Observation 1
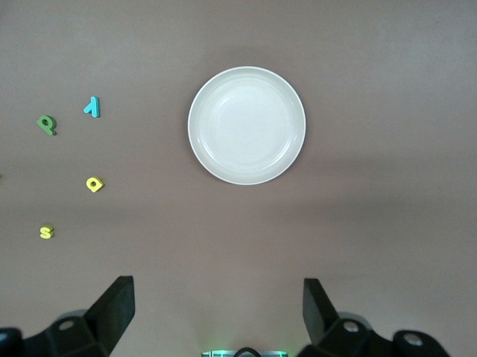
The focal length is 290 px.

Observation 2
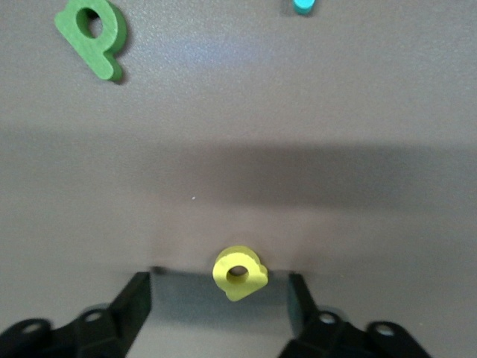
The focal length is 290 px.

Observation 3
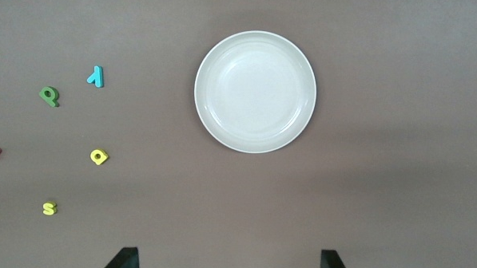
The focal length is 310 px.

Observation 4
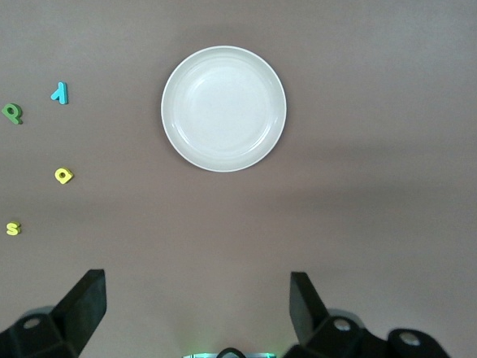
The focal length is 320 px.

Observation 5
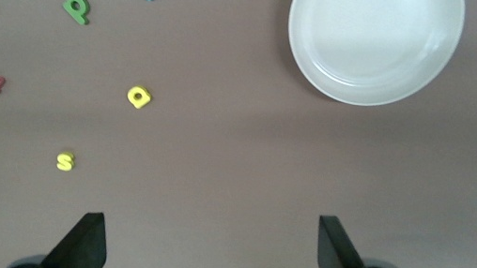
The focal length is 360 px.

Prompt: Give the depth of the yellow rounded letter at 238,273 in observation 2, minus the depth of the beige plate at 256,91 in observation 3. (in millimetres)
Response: -370 millimeters.

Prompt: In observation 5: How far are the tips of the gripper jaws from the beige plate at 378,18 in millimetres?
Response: ~353 millimeters.

